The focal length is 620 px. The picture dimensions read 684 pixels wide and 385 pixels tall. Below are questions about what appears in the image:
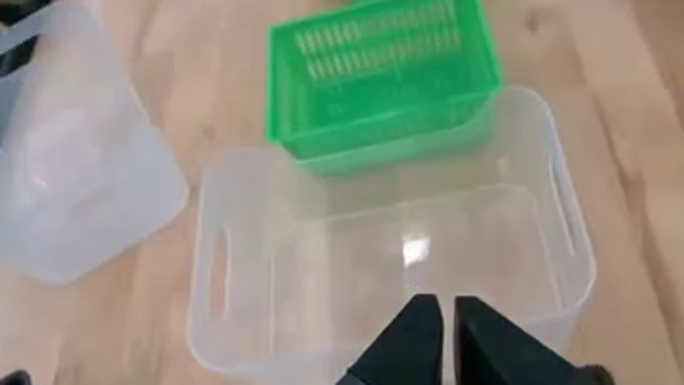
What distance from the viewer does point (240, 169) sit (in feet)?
1.274

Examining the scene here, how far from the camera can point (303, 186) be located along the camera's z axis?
1.440 feet

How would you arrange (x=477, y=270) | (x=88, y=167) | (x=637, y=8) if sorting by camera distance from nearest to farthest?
1. (x=477, y=270)
2. (x=637, y=8)
3. (x=88, y=167)

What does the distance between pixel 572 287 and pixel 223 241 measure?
20.3 centimetres

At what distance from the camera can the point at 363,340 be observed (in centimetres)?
36.0

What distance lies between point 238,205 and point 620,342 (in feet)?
0.797

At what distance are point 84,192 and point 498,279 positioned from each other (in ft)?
0.954

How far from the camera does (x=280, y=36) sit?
1.516 ft

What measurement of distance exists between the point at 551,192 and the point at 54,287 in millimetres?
351

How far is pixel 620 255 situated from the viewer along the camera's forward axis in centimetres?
34.3

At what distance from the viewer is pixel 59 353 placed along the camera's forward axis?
1.378 ft

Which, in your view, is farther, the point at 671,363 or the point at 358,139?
the point at 358,139

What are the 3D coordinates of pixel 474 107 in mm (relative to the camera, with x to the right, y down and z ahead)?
(79, -51, 366)

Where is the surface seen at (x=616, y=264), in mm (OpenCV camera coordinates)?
(158, 42, 341)

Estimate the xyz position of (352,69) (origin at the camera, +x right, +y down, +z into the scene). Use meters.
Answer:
(0.009, -0.095, 0.482)

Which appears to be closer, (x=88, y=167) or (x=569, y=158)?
(x=569, y=158)

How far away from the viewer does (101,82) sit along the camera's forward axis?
0.576 metres

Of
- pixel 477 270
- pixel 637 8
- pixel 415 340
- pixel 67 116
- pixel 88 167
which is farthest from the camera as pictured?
pixel 67 116

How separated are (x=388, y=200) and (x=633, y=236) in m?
0.155

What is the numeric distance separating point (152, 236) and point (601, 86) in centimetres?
33.5

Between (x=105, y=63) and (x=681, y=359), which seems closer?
(x=681, y=359)

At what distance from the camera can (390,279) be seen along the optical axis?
0.378 metres

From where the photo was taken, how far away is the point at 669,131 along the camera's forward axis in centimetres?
37.9
